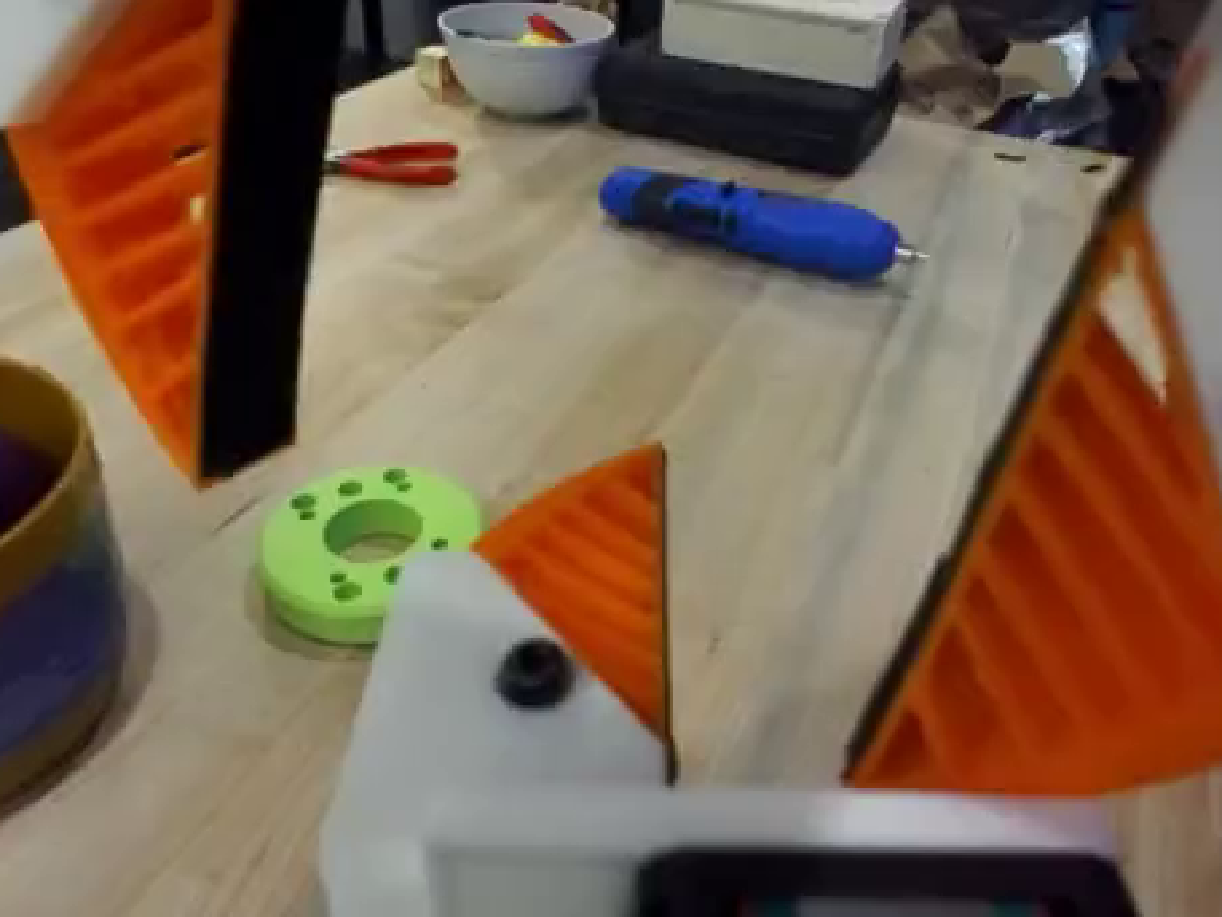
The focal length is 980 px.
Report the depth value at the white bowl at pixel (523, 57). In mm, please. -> 801 mm
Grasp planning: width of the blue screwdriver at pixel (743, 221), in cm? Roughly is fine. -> 4 cm
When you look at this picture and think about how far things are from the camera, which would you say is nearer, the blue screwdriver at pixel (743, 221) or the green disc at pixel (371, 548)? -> the green disc
